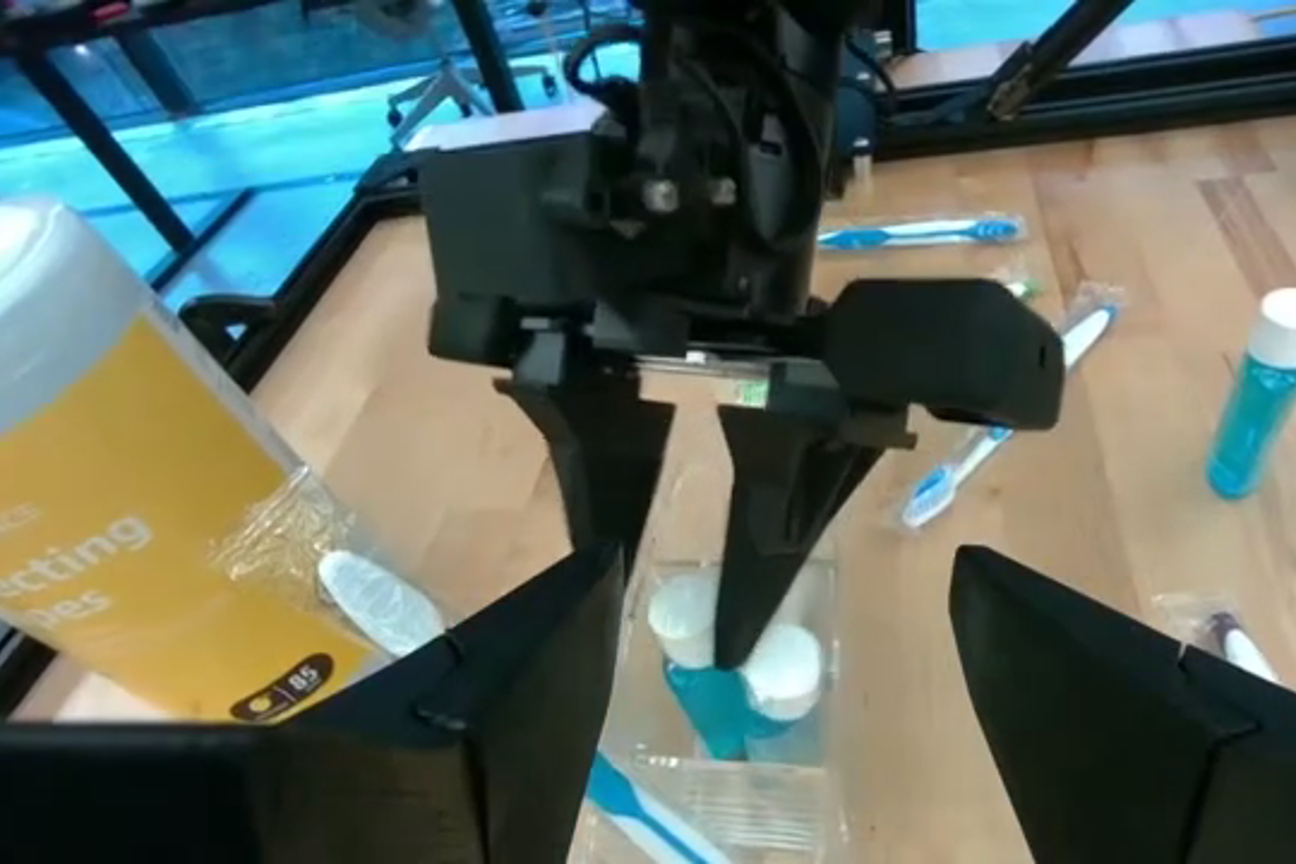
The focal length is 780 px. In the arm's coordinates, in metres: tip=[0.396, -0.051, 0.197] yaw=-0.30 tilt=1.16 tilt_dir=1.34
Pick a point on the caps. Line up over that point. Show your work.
Caps: pixel (786, 673)
Spot straight below the gripper: below the picture
Gap right in the picture: about -0.009 m
Gap up in the picture: about 0.046 m
Picture right, in the arm's axes = (cos(yaw), sin(yaw)) = (cos(-0.30), sin(-0.30)) = (0.955, -0.296)
Picture up, in the arm's axes = (-sin(yaw), cos(yaw)) = (0.296, 0.955)
Move = gap right * picture right + gap up * picture up = -0.009 * (0.955, -0.296) + 0.046 * (0.296, 0.955) = (0.005, 0.047) m
New position = tip + move = (0.396, -0.051) + (0.005, 0.047) = (0.401, -0.004) m
Length of the move = sqrt(0.005^2 + 0.047^2) = 0.047 m
Lined up before the move (within 0.02 m)? 0.047 >= 0.02, so no
